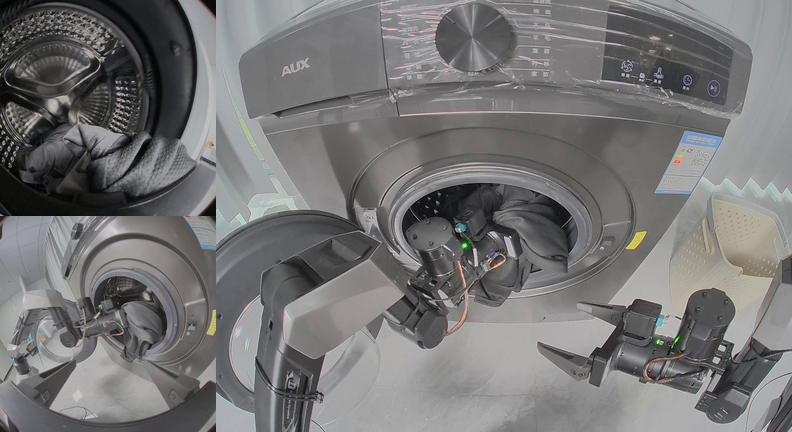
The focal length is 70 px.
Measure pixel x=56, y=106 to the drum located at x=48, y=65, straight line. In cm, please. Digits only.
14.7
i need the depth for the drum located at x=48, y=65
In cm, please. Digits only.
17.4
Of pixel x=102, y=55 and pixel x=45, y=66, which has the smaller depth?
pixel x=45, y=66
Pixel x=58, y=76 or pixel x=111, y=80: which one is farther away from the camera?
pixel x=111, y=80
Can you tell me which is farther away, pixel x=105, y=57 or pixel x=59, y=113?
pixel x=105, y=57
